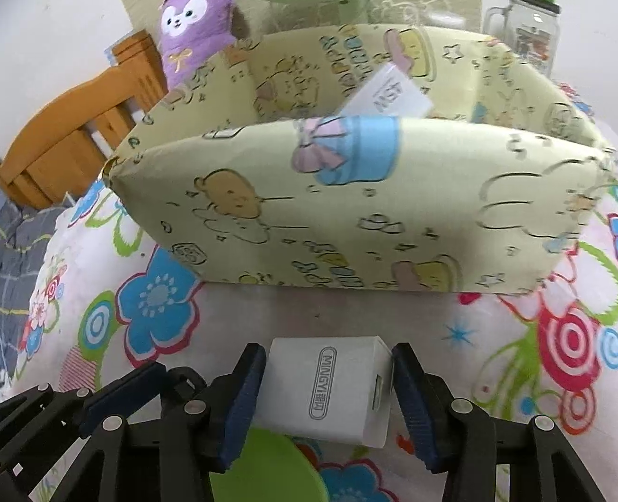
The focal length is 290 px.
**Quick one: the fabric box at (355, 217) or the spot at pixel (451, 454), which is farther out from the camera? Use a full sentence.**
Of the spot at pixel (451, 454) and the fabric box at (355, 217), the camera is farther from the fabric box at (355, 217).

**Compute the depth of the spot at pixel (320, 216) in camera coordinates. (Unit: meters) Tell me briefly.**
The depth of the spot at pixel (320, 216) is 0.099 m.

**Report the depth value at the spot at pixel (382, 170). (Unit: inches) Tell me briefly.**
The depth of the spot at pixel (382, 170) is 3.0 in.

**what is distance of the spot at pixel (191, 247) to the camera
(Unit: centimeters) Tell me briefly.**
The spot at pixel (191, 247) sits 13.4 cm from the camera.

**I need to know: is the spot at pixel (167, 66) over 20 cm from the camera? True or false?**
True.

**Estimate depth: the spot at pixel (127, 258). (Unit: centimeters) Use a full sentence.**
The camera sees the spot at pixel (127, 258) at a depth of 21.1 cm.

